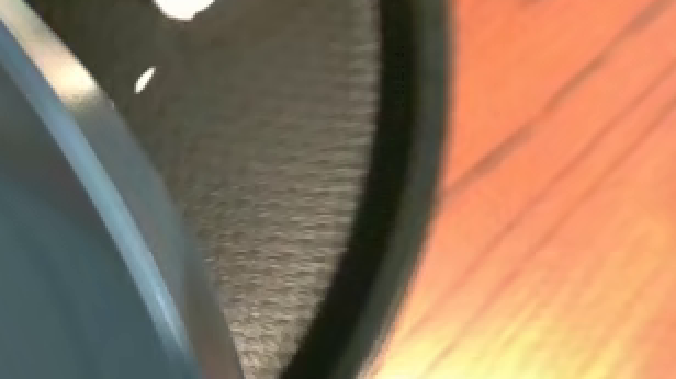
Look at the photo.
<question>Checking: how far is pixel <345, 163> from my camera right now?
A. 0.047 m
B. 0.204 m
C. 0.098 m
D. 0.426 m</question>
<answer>B</answer>
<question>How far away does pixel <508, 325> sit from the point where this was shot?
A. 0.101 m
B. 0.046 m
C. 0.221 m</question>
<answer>C</answer>
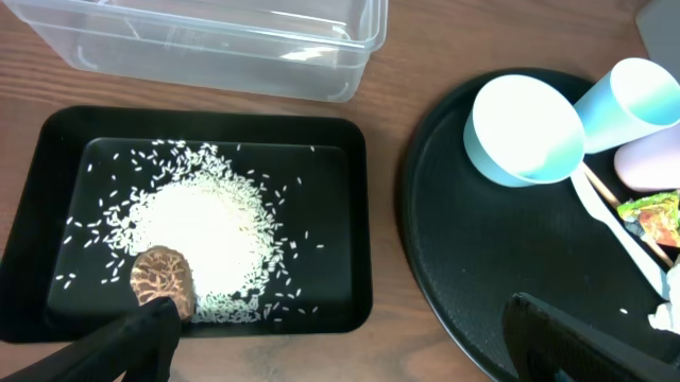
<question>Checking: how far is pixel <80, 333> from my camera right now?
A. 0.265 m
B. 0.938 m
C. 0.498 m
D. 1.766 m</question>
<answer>A</answer>
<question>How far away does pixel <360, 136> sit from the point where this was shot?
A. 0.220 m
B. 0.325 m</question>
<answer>B</answer>
